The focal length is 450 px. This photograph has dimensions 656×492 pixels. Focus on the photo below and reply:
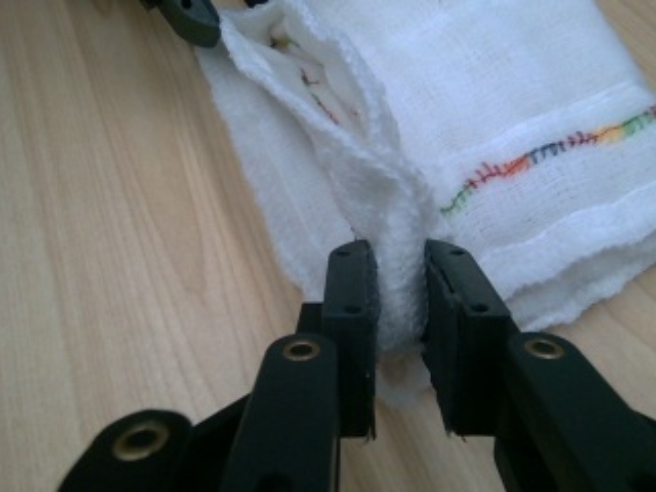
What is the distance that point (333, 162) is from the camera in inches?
4.12

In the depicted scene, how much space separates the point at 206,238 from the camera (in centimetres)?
14.5

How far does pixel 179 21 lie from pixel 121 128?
47mm

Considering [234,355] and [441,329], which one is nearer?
[441,329]

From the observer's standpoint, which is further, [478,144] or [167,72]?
[167,72]

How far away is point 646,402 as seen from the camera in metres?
0.114

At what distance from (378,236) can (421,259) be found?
11 mm

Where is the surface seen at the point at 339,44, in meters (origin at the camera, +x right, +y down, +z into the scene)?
(0.003, -0.053, 0.116)

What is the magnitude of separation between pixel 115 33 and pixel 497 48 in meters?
0.155

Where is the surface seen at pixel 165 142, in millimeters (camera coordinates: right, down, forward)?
(-58, -37, 164)

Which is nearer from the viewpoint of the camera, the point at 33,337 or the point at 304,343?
the point at 304,343

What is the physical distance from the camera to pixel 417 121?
13.5 cm

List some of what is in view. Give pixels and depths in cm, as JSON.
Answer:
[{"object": "cloth", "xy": [542, 124], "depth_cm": 12.8}]

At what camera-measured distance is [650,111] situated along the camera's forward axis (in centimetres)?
12.5

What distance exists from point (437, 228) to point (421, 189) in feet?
0.045

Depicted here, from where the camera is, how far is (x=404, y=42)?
14.4 cm

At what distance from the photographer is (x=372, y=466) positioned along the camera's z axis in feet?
0.368

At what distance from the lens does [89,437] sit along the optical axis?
0.119 m
